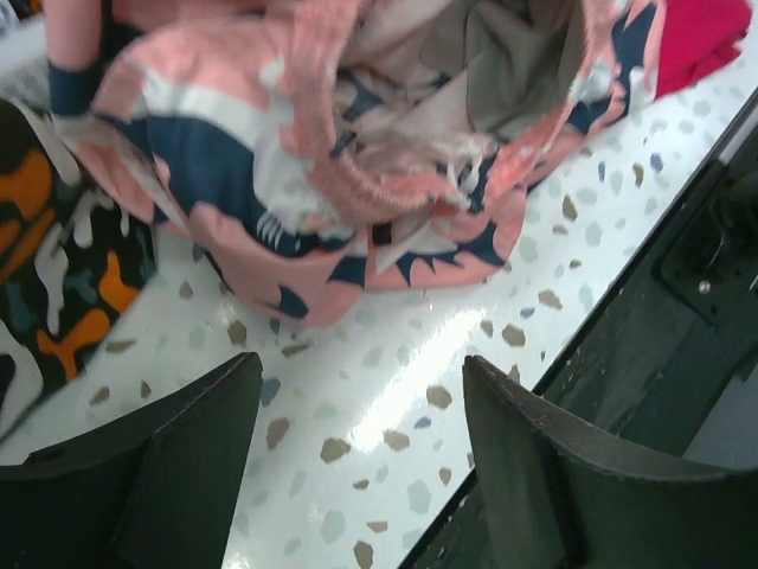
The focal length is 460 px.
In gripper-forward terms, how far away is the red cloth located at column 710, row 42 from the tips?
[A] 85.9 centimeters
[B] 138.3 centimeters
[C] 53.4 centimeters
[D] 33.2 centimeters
D
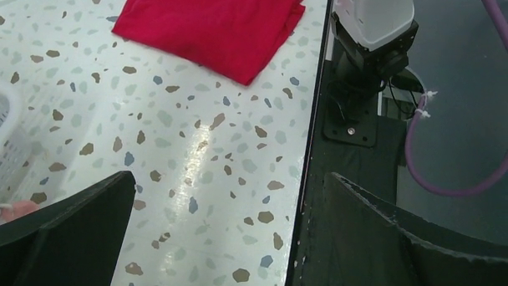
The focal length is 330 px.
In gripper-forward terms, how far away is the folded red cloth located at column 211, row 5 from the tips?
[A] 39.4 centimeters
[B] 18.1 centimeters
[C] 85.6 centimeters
A
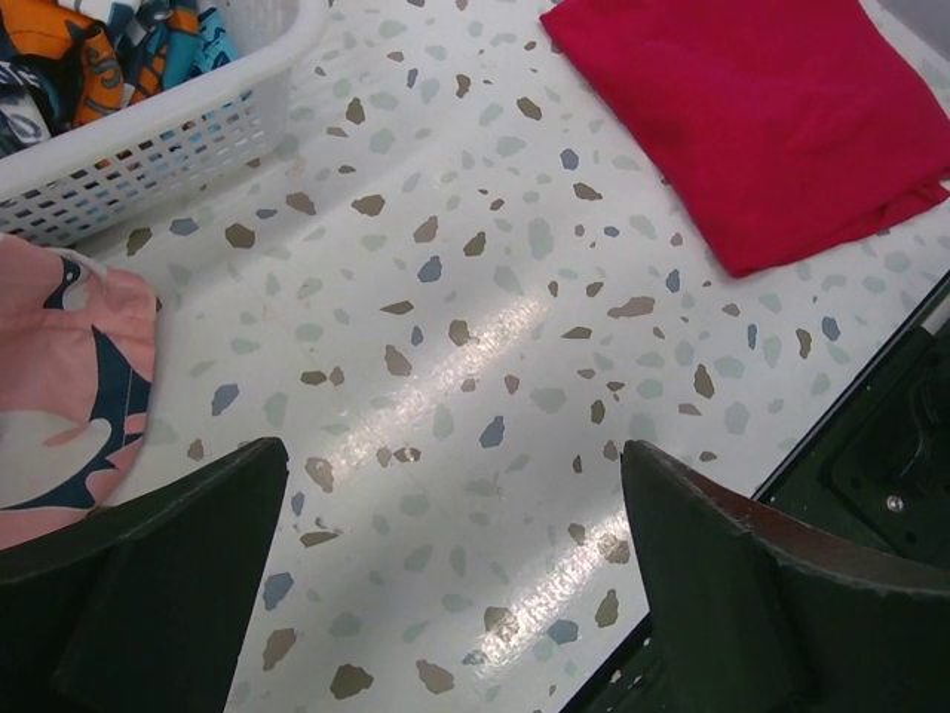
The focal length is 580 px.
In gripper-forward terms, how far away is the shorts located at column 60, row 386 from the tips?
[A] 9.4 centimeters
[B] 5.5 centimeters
A
